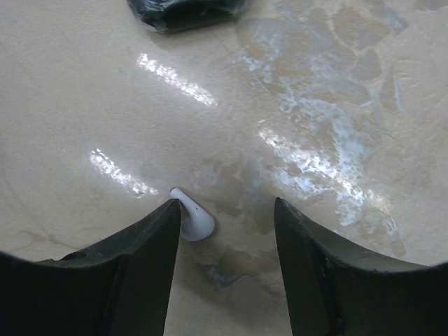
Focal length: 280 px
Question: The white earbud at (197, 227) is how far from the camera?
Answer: Around 15.4 centimetres.

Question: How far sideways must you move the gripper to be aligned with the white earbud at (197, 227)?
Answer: Left by 1.7 centimetres.

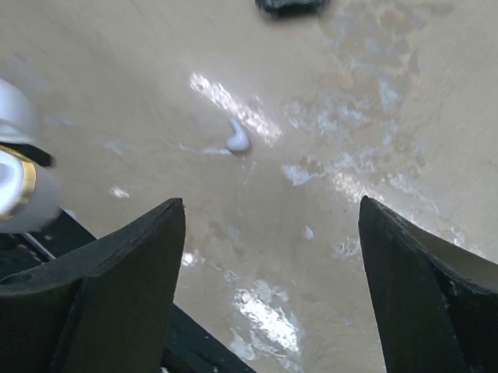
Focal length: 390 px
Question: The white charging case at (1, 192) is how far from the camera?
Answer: Around 10.5 centimetres.

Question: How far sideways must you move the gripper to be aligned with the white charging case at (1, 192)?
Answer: Left by 7.2 centimetres.

